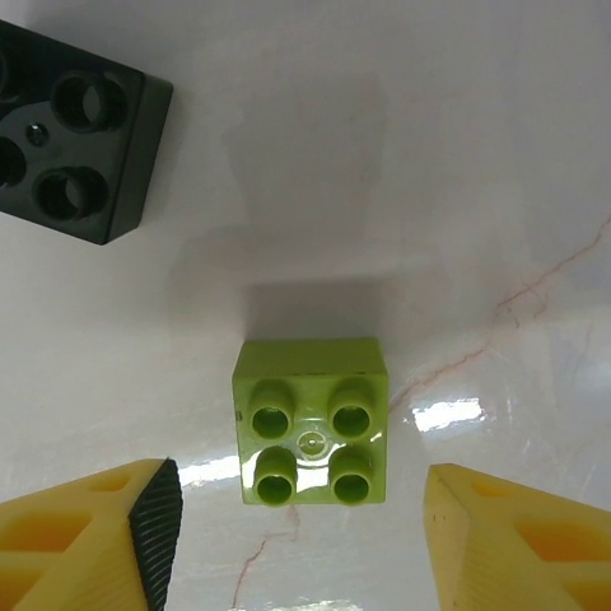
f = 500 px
which way does the small black brick at (50, 126) need to move to get to the small lime four-stud brick at (309, 425)? left or right?
Right
The small black brick at (50, 126) stays where it is. Does the small lime four-stud brick at (309, 425) need to move up or down in the image to get there?
Up
Does moving the gripper forward 2 inches result in the fingertips passing the small black brick at (50, 126)? True or false?
True
